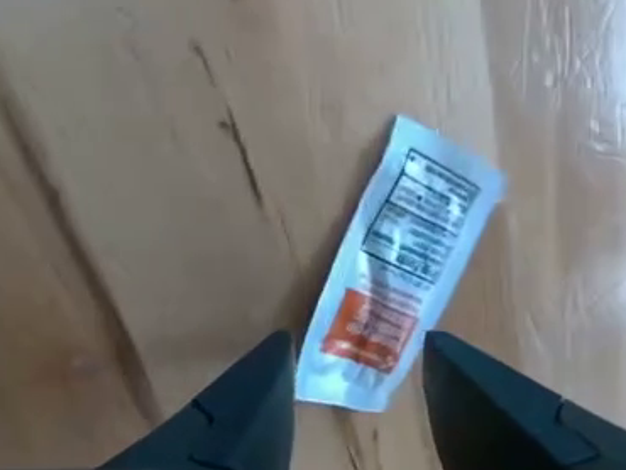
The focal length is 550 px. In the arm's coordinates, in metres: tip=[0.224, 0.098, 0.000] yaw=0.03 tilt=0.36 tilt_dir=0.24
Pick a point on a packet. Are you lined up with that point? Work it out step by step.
Packet: pixel (398, 266)
Where the gripper would land: (341, 328)
Error right in the picture ~ 0.014 m
Error up in the picture ~ 0.012 m
Picture right, in the arm's axes = (cos(yaw), sin(yaw)) = (cos(0.03), sin(0.03)) = (1.000, 0.030)
Picture up, in the arm's axes = (-sin(yaw), cos(yaw)) = (-0.030, 1.000)
Move = error right * picture right + error up * picture up = 0.014 * (1.000, 0.030) + 0.012 * (-0.030, 1.000) = (0.014, 0.012) m
Goal = tip + move = (0.224, 0.098) + (0.014, 0.012) = (0.238, 0.110) m
Length of the move = sqrt(0.014**2 + 0.012**2) = 0.018 m
Lined up (within 0.02 m)? 0.018 < 0.02, so yes
